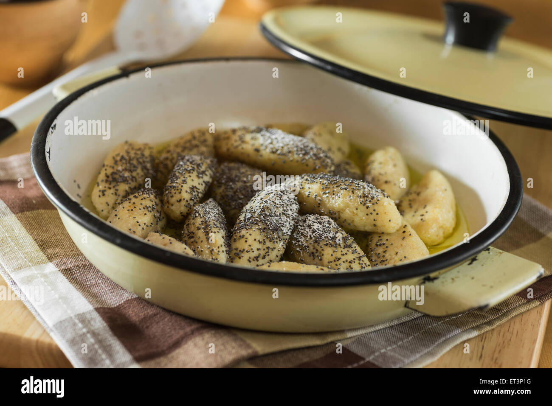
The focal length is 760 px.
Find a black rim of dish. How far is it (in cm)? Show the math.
Pixel: (249, 272)
Endpoints: (40, 186), (491, 242)
Size in pixels = sqrt((491 - 40)^2 + (242 - 186)^2) = 454 px
Physical size ≈ 19.3 cm
Depth = focal length * physical size / size in pixels = 760 * 19.3 / 454 = 32.3 cm
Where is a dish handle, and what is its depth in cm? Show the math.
Pixel: (477, 284)
Endpoints: (405, 305), (540, 265)
Size in pixels = sqrt((540 - 405)^2 + (305 - 265)^2) = 141 px
Physical size ≈ 6.3 cm
Depth = focal length * physical size / size in pixels = 760 * 6.3 / 141 = 34.0 cm
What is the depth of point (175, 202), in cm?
39.6
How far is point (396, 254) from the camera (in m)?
0.381
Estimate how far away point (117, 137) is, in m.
0.467
